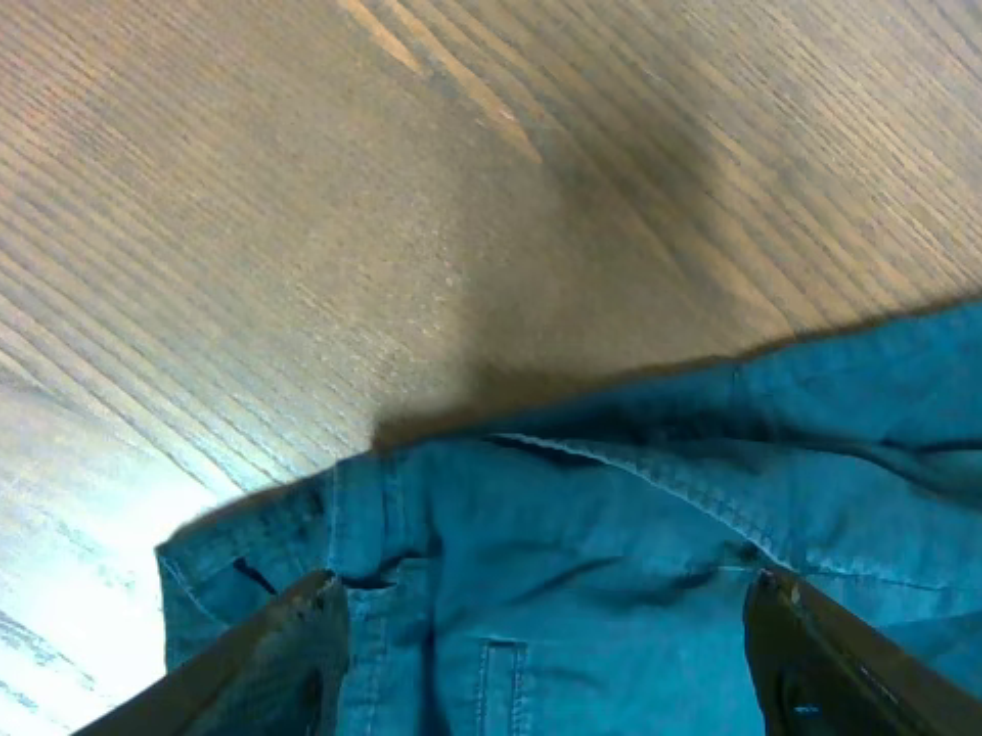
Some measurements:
Question: What's the straight-line gap from fingertip to the fabric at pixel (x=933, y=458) (cm)? Tell me briefly.
Answer: Approximately 27.4 cm.

